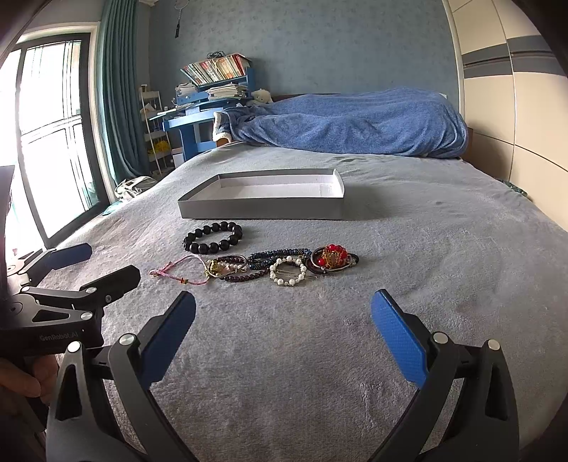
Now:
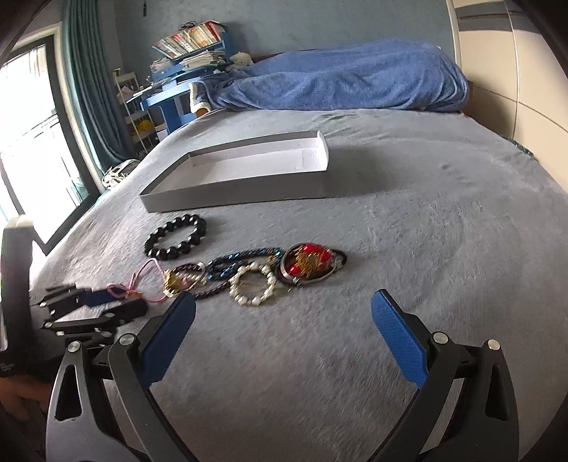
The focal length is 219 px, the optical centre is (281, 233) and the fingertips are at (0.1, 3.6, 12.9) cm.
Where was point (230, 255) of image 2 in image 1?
[267, 252]
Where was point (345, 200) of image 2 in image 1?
[355, 222]
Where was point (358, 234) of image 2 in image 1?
[367, 245]
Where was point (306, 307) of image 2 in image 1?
[330, 288]
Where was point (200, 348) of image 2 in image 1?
[244, 314]
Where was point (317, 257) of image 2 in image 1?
[337, 255]
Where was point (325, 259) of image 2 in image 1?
[343, 257]
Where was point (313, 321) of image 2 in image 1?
[337, 296]
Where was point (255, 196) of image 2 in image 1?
[282, 214]
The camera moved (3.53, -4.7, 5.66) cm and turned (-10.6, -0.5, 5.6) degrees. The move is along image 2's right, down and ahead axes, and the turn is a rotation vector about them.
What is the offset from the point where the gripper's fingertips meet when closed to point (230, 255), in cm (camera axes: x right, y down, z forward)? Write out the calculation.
In image 1: (267, 252)
Lens distortion: small
Without the rotation = (267, 252) rotated by (10.6, 0.5, -5.6) degrees = (269, 213)
Disparity in y = 213 − 255 = -42 px
Pixels from centre = 213 − 233 = -20 px
Depth = (focal length × move down − pixels from centre × move ahead) / disparity = (219 × (-4.7) − (-20) × 5.66) / (-42) = (-1029.3 − (-113.2)) / (-42) = -916.1 / (-42) = 21.8 cm
Right of the camera = (x − centre x) × depth / focal length = (230 − 281) × 21.8 / 219 = -5.1 cm
Down from the camera = (y − centre y) × depth / focal length = (255 − 233) × 21.8 / 219 = 2.2 cm
From the fingertips = (right, down, depth) − fingertips = (-5.1, 2.2, 21.8) − (0.1, 3.6, 12.9) = (-5.2, -1.4, 8.9) cm
Between the fingers? no
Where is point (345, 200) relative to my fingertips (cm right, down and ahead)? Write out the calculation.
In image 1: (355, 222)
Lens distortion: small
Without the rotation = (355, 222) rotated by (10.6, 0.5, -5.6) degrees = (356, 173)
Disparity in y = 173 − 200 = -27 px
Pixels from centre = 173 − 233 = -60 px
Depth = (focal length × move down − pixels from centre × move ahead) / disparity = (219 × (-4.7) − (-60) × 5.66) / (-27) = (-1029.3 − (-339.6)) / (-27) = -689.7 / (-27) = 25.5 cm
Right of the camera ≈ 7.8 cm
Down from the camera ≈ -4.0 cm
From the fingertips = (right, down, depth) − fingertips = (7.8, -4.0, 25.5) − (0.1, 3.6, 12.9) = (7.7, -7.6, 12.6) cm
Between the fingers? no
